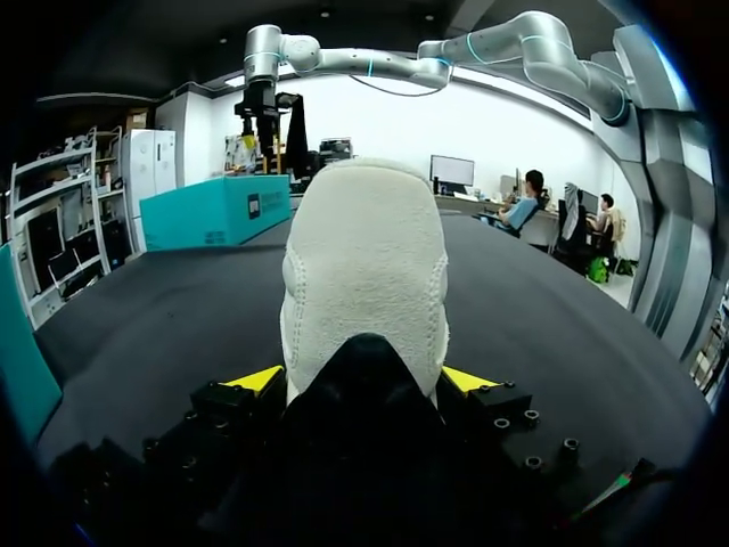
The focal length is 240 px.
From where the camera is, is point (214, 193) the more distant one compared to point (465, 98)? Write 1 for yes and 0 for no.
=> 0
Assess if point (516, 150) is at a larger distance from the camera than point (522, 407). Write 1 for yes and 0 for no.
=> 1
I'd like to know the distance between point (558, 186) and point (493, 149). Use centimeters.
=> 138 cm
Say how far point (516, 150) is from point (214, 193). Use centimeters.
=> 384 cm
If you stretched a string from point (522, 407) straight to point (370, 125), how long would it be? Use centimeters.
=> 335 cm
